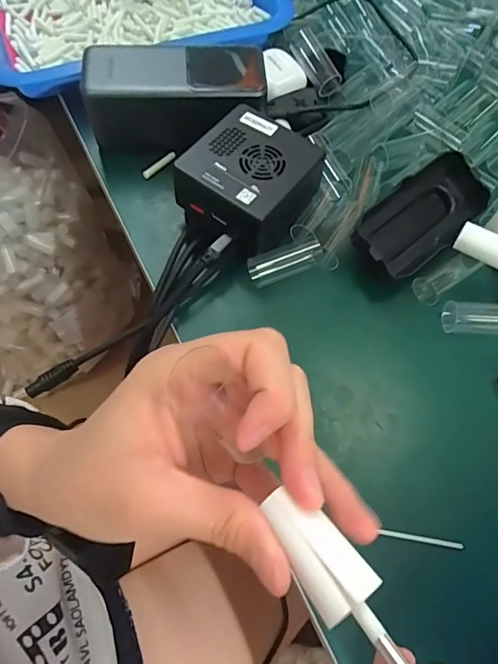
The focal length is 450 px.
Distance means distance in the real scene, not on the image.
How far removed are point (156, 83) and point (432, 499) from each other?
33.3 centimetres

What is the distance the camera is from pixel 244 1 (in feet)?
1.375

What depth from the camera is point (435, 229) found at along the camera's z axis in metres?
0.334

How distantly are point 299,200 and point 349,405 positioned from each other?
0.144 m

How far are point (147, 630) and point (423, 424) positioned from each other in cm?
30.3

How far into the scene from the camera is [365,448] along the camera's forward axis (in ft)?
0.964

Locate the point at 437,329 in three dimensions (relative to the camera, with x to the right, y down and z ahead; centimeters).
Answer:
(12.9, -0.1, 30.3)

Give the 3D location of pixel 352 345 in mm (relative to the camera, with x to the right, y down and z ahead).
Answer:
(74, 11, 312)

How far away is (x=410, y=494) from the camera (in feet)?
0.906

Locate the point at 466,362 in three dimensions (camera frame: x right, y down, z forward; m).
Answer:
(0.146, 0.021, 0.295)

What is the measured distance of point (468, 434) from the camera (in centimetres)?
28.1

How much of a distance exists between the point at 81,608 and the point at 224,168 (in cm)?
36.6

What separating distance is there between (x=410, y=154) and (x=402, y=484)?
25.3 centimetres

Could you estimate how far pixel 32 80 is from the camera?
0.348 meters

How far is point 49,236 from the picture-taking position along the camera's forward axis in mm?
728

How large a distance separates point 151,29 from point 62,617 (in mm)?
482

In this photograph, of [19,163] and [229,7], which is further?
[19,163]

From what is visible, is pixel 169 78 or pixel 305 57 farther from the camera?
pixel 305 57

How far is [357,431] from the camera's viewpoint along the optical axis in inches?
11.77

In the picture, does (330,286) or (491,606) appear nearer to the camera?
(491,606)

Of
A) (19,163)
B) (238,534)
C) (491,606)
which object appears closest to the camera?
(238,534)

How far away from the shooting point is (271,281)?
308 millimetres

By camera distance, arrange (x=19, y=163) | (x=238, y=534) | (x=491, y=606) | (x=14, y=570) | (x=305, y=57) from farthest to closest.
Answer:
(x=19, y=163)
(x=305, y=57)
(x=14, y=570)
(x=491, y=606)
(x=238, y=534)
